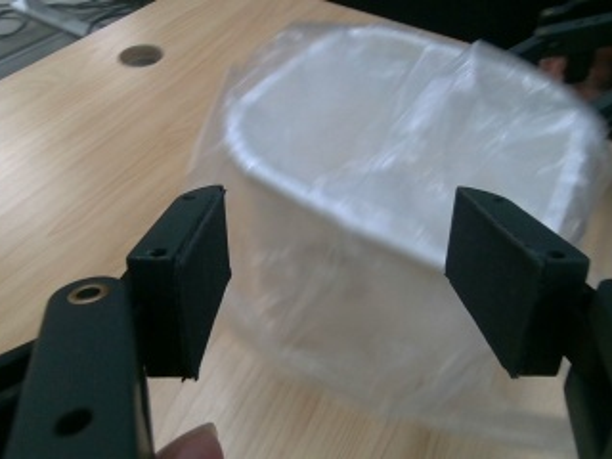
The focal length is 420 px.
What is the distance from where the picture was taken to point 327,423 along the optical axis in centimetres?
23.9

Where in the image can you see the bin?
(408, 144)

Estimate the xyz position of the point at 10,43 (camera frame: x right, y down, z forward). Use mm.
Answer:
(-1154, -730, 1638)

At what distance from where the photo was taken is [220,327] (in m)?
0.274

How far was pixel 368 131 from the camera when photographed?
173 mm

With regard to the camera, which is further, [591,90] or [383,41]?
[591,90]

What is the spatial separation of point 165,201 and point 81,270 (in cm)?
8.1

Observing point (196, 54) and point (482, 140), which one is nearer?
point (482, 140)

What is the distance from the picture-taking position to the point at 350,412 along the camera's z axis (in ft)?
0.799

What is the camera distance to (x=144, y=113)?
41.1 centimetres

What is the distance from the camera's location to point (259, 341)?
269mm

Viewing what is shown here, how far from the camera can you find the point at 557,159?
0.498 ft

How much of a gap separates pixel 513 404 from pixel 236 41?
472 mm

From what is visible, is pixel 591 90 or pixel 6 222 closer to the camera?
pixel 591 90

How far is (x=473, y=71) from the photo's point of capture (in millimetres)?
178

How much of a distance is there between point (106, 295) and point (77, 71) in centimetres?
47.1

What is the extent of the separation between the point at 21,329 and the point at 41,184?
0.440 ft

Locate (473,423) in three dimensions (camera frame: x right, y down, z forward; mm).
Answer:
(99, 115, 241)
